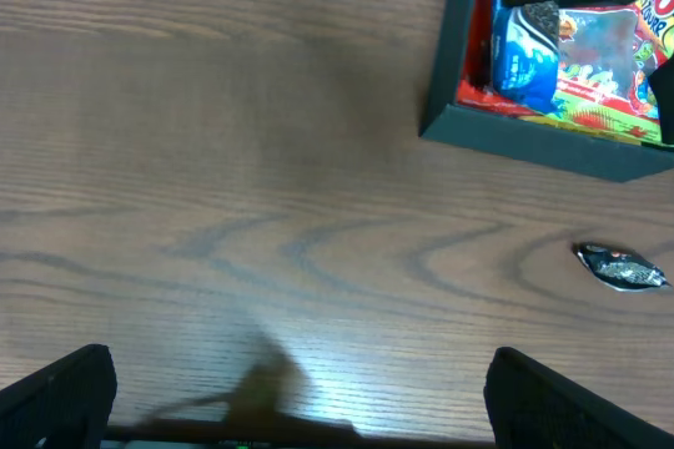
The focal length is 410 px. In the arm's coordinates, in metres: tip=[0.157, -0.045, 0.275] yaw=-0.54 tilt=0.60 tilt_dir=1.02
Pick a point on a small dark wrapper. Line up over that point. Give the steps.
Small dark wrapper: pixel (615, 266)
Spot straight below the gripper: (290, 304)
Error right in the picture ≈ 0.300 m
Error up in the picture ≈ 0.039 m
Picture right, in the arm's axes = (cos(yaw), sin(yaw)) = (cos(-0.54), sin(-0.54)) = (0.858, -0.514)
Picture up, in the arm's axes = (-sin(yaw), cos(yaw)) = (0.514, 0.858)
Move = error right × picture right + error up × picture up = 0.300 × (0.858, -0.514) + 0.039 × (0.514, 0.858) = (0.277, -0.121) m
Target = tip + move = (0.157, -0.045) + (0.277, -0.121) = (0.434, -0.166) m
Distance to move = √(0.277² + (-0.121)²) = 0.302 m
Lined up already (within 0.02 m)? 0.302 ≥ 0.02, so no
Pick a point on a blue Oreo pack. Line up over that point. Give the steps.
Blue Oreo pack: pixel (524, 50)
Spot straight below the gripper: (290, 304)
Error right in the picture ≈ 0.184 m
Error up in the picture ≈ 0.206 m
Picture right, in the arm's axes = (cos(yaw), sin(yaw)) = (cos(-0.54), sin(-0.54)) = (0.858, -0.514)
Picture up, in the arm's axes = (-sin(yaw), cos(yaw)) = (0.514, 0.858)
Move = error right × picture right + error up × picture up = 0.184 × (0.858, -0.514) + 0.206 × (0.514, 0.858) = (0.264, 0.082) m
Target = tip + move = (0.157, -0.045) + (0.264, 0.082) = (0.421, 0.037) m
Distance to move = √(0.264² + 0.082²) = 0.276 m
Lined up already (within 0.02 m)? 0.276 ≥ 0.02, so no
